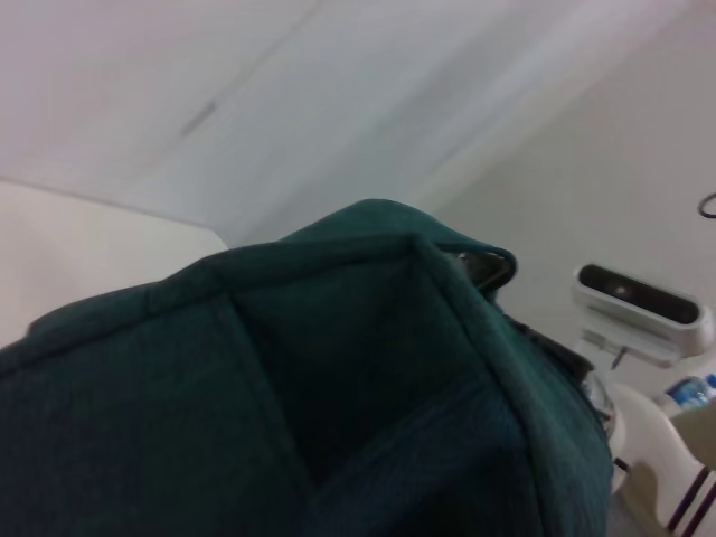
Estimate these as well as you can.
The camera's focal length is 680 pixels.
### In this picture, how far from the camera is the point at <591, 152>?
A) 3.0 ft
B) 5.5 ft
B)

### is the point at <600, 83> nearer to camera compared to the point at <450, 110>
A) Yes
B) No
B)

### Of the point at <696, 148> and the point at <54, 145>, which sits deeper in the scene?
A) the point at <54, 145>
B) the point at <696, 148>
B)

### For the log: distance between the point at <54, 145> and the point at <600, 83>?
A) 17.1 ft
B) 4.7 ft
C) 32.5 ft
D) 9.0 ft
B)

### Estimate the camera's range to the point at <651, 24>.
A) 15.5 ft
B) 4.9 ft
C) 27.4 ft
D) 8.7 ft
B)

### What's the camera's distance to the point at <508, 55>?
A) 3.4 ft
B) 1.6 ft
A)

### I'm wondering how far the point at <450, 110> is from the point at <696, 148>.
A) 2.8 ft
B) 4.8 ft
A)

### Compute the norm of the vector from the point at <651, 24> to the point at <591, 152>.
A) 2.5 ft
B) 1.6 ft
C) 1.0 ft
C)

